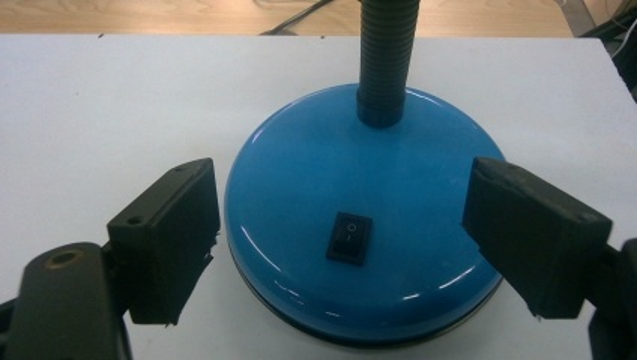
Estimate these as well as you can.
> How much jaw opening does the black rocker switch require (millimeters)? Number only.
15
